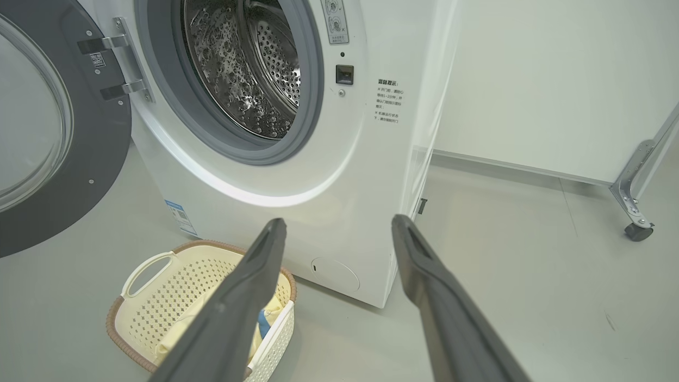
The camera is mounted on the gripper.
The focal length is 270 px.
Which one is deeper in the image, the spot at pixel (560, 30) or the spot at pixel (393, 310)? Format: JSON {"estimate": "spot at pixel (560, 30)"}
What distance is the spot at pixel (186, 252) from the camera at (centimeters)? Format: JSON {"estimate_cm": 51.9}
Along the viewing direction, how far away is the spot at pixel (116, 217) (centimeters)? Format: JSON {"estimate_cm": 79.7}
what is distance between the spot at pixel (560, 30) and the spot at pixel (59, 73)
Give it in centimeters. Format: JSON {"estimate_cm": 100.6}
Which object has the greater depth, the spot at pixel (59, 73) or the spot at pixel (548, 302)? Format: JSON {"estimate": "spot at pixel (548, 302)"}
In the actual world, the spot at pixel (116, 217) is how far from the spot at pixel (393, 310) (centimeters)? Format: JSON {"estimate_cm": 83.1}
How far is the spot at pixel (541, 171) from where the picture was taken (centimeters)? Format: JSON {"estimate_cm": 86.2}
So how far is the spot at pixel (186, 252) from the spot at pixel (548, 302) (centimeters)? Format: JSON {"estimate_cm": 74.7}
